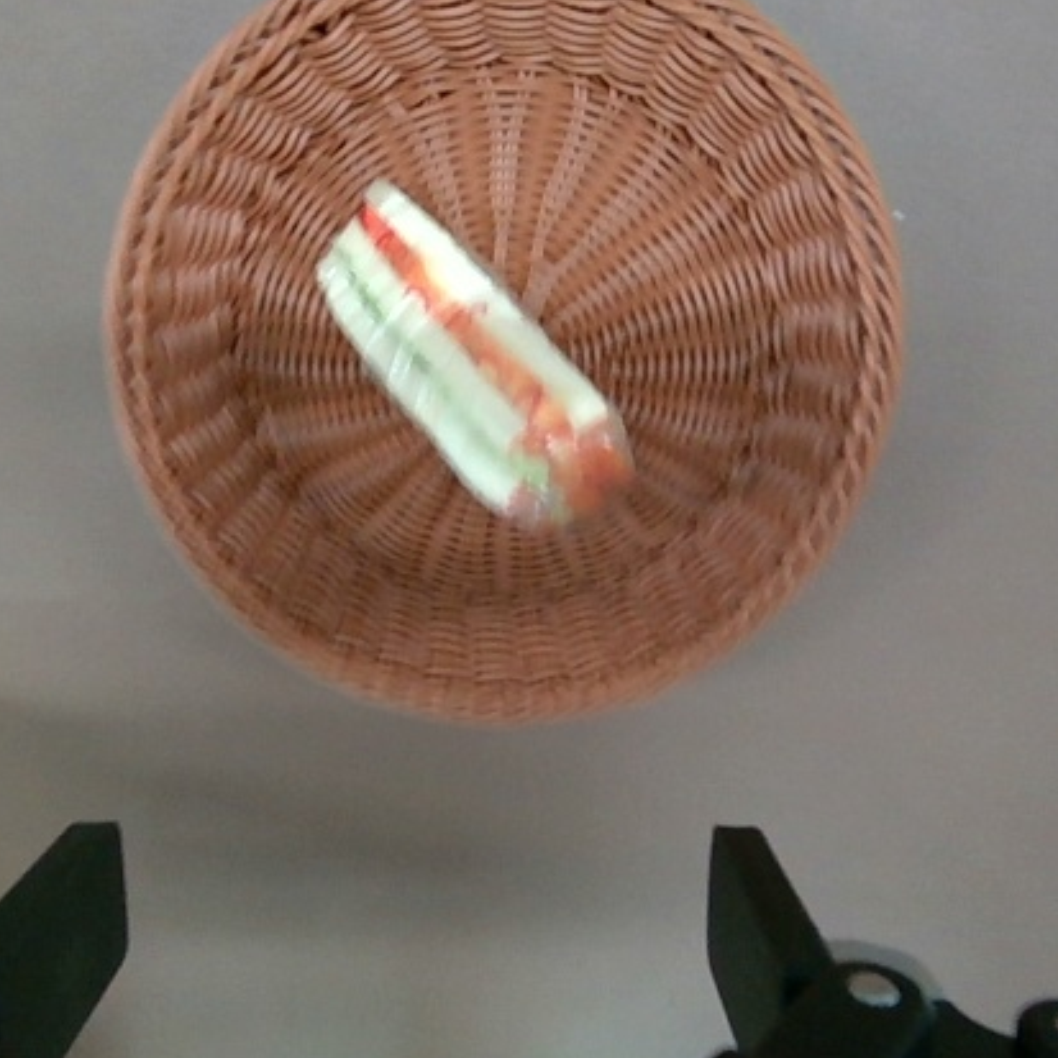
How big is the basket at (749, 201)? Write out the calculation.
Physical size ≈ 29.1 cm
Edge pixels: (224, 601), (784, 41)
Size in pixels = √((784 − 224)² + (601 − 41)²) = 792 px
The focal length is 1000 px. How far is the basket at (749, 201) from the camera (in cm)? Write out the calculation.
Distance from the camera = focal length × physical size ÷ size in pixels = 1000 × 29.1 ÷ 792 = 36.7 cm
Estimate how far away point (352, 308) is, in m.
0.361
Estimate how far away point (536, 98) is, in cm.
37.6
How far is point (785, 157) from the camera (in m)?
0.358
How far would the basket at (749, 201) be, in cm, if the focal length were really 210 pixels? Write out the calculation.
Distance from the camera = focal length × physical size ÷ size in pixels = 210 × 29.1 ÷ 792 = 7.7 cm
